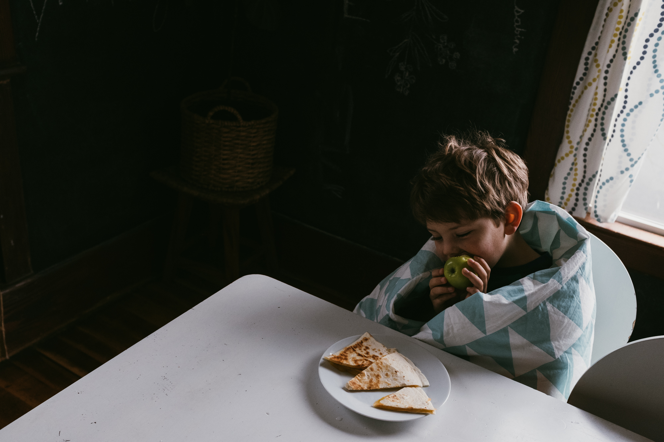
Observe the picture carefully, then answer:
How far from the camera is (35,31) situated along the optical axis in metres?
1.61

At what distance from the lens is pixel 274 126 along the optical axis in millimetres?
2039

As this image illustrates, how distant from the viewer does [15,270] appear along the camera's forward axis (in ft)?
5.87

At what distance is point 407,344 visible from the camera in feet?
3.15

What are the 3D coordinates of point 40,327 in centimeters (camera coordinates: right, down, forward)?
(-109, 40, 192)

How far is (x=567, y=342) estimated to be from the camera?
100cm

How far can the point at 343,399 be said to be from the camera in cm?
81

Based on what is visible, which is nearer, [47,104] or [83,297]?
[47,104]

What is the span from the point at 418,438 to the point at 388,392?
9 cm

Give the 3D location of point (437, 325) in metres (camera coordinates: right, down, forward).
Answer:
(0.21, 0.21, 1.04)

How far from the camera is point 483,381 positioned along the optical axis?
908 mm

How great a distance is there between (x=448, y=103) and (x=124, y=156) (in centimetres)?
127

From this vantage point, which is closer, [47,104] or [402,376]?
[402,376]

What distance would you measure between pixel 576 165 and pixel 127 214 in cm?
172

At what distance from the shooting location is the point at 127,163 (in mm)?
2072

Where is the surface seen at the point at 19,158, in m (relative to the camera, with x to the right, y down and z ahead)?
(-1.02, -0.21, 1.68)

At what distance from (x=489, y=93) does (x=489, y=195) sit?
765 millimetres

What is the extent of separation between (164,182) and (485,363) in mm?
1476

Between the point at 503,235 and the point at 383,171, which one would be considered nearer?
the point at 503,235

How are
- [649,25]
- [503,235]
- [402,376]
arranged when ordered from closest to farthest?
1. [402,376]
2. [503,235]
3. [649,25]

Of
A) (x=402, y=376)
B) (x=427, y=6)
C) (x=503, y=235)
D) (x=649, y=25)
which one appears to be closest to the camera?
(x=402, y=376)

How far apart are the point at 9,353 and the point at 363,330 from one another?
1489 millimetres

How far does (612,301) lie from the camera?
1166mm
